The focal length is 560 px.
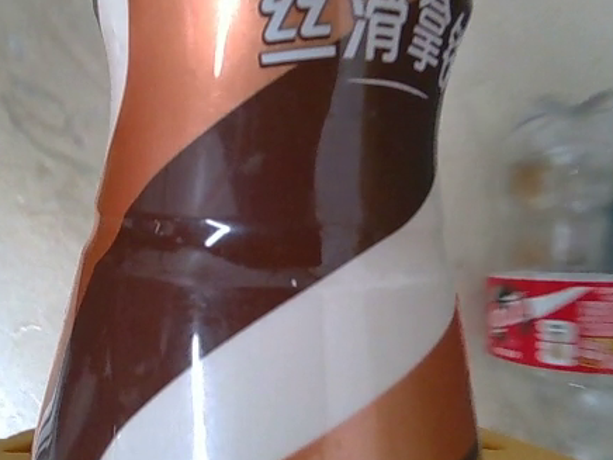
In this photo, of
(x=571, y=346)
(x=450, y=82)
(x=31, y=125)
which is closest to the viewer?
(x=571, y=346)

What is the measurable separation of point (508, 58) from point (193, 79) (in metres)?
0.226

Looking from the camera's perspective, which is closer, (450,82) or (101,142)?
(101,142)

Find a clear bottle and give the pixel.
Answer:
(575, 325)

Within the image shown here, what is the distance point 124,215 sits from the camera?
6.2cm

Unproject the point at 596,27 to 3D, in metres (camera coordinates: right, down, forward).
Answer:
(0.130, -0.091, 0.265)

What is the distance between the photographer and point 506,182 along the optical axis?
25.4 centimetres

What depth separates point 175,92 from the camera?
0.207 ft

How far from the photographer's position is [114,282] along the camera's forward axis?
5.9 cm

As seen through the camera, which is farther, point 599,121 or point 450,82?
point 450,82

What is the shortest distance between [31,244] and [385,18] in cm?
19.5

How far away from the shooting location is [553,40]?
261mm

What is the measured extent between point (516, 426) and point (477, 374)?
0.089ft

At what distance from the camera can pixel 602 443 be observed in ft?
0.699

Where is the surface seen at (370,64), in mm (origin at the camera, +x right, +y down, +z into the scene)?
(7, -19, 66)

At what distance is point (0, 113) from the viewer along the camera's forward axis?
0.707 ft

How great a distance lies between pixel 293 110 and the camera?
6.3 cm

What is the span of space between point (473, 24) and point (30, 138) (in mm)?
197
